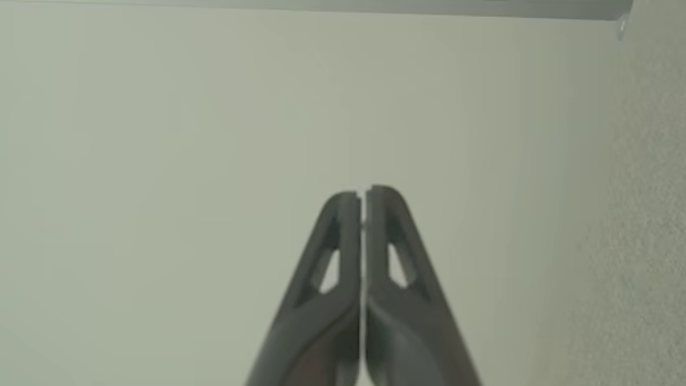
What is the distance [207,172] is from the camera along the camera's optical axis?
0.69m

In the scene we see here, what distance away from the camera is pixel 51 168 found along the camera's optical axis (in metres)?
0.69

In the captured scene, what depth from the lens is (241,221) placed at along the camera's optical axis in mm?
725

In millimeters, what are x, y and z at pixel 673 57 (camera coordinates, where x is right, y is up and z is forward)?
(169, 69, 313)

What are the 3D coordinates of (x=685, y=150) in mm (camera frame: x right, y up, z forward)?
(167, 20, 305)

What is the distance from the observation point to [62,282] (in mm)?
790

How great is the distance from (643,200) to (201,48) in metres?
0.43

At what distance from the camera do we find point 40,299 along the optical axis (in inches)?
31.77

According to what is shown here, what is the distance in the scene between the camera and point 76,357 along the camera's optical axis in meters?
0.86

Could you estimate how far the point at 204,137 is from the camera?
669 mm

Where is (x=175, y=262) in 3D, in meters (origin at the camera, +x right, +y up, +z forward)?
(-0.195, -0.079, 0.763)

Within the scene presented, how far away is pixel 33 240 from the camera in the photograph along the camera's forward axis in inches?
29.66

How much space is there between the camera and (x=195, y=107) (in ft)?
2.14

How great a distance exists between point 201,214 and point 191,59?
0.18 m
